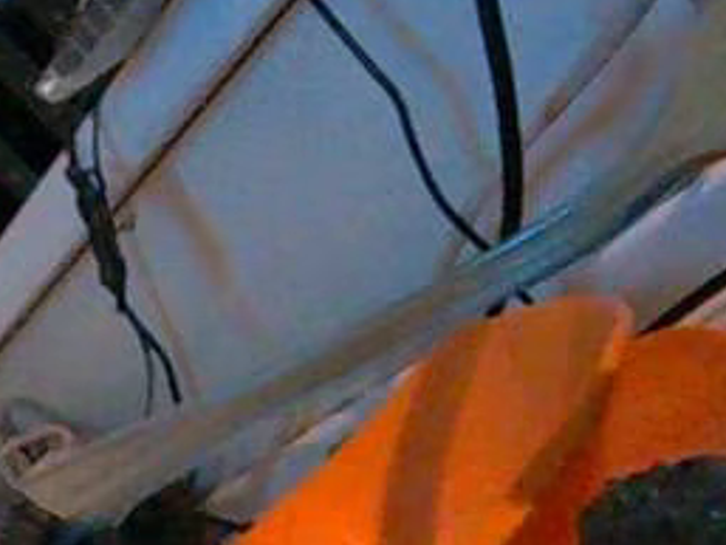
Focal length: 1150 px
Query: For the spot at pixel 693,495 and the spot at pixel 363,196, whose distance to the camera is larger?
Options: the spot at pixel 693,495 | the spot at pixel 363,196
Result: the spot at pixel 363,196
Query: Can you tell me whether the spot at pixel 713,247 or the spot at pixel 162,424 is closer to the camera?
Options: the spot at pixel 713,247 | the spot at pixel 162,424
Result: the spot at pixel 162,424
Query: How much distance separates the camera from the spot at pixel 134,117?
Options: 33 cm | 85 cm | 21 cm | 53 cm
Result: 53 cm
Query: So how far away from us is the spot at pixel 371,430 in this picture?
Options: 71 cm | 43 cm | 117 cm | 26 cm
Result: 43 cm
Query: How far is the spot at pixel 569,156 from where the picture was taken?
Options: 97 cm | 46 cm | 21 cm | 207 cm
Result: 46 cm
